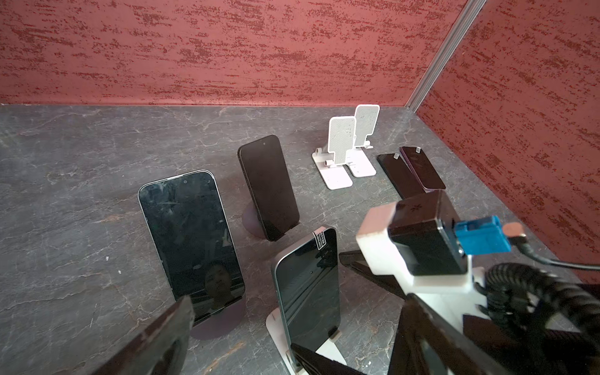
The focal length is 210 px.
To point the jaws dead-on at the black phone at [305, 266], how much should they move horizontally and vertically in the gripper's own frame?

0.8cm to the right / 5.9cm down

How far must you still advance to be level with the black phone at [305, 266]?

roughly 7.9cm

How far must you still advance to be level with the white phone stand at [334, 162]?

roughly 37.2cm

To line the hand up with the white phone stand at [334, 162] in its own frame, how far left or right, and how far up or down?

8.5cm to the right / 7.6cm down

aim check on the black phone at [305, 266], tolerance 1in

no

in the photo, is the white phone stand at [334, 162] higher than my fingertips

yes

